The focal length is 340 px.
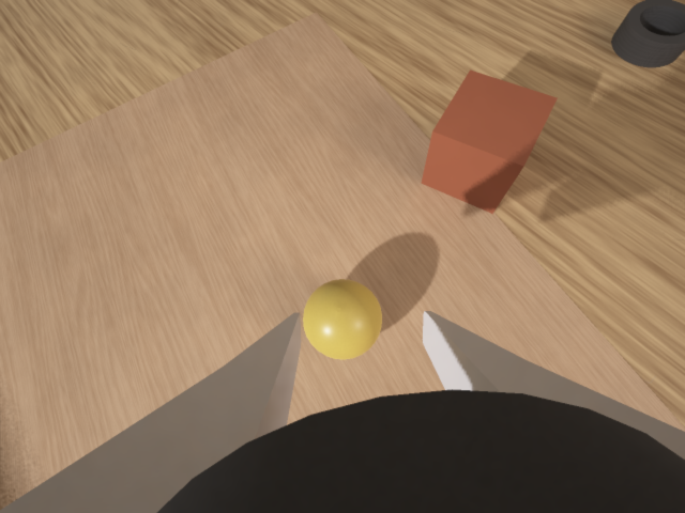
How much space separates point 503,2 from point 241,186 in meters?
0.276

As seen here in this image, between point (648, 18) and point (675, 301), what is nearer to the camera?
point (675, 301)

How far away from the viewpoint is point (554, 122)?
0.246 metres

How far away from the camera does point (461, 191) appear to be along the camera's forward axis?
0.221 meters

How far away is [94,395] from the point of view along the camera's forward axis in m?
0.204

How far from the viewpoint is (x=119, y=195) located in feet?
0.843

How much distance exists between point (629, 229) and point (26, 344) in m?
0.388

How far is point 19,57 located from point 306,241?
352 mm

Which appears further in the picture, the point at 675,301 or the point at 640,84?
the point at 640,84

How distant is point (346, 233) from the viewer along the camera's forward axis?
22.8 centimetres

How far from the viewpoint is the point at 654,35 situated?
24.3 centimetres

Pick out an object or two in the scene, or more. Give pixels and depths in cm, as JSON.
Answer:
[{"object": "cube", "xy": [485, 139], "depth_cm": 18.5}, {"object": "ball", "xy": [343, 319], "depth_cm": 16.5}]

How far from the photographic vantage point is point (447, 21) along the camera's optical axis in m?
0.293

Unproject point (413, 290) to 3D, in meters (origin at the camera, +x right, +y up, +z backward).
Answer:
(0.044, -0.021, -0.210)

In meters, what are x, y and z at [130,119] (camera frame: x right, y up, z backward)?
(-0.177, 0.114, -0.285)

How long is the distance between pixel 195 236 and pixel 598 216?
0.872 feet

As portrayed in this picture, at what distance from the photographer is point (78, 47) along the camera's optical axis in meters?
0.325
